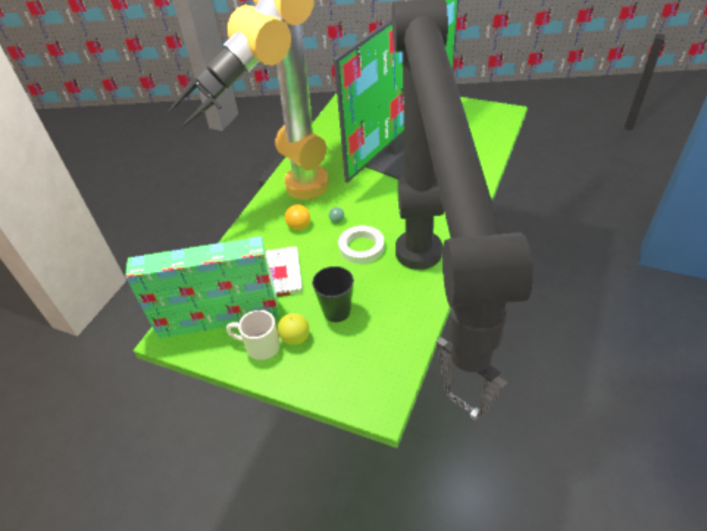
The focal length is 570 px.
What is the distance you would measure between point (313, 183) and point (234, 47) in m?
0.448

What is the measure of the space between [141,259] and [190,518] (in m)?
1.158

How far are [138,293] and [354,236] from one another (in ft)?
1.778

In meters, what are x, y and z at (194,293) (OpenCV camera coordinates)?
(-0.331, 0.059, 1.186)

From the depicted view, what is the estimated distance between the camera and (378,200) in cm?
155.1

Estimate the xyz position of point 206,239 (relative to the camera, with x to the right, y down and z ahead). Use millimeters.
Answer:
(-740, -132, 2881)

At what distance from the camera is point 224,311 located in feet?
4.068

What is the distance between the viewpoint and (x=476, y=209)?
742mm

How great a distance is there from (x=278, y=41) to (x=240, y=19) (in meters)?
0.088

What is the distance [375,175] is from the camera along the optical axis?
64.11 inches

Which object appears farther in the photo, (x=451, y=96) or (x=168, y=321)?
(x=168, y=321)

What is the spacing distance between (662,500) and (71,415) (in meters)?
2.177

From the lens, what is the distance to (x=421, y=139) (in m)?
1.172

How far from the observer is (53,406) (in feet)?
7.369

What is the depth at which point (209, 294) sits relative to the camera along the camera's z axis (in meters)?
1.197

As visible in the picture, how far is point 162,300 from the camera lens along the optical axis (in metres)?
1.186

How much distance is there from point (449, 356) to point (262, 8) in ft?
2.724

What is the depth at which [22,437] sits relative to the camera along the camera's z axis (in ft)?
7.078

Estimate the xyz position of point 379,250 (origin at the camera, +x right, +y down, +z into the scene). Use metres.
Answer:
(0.065, -0.035, 1.389)
